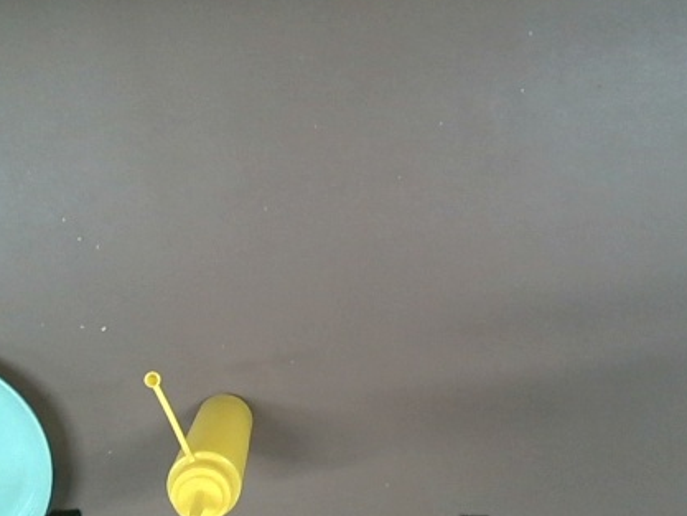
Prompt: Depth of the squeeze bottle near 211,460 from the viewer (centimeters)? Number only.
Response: 40.6

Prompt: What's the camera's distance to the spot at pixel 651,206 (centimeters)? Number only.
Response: 55.3

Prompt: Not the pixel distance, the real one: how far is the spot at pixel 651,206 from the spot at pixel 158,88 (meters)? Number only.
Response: 0.423

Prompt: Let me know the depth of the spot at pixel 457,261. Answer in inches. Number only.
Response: 21.4

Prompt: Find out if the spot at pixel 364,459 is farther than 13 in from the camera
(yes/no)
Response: yes

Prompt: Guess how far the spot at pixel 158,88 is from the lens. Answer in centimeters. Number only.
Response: 51.6

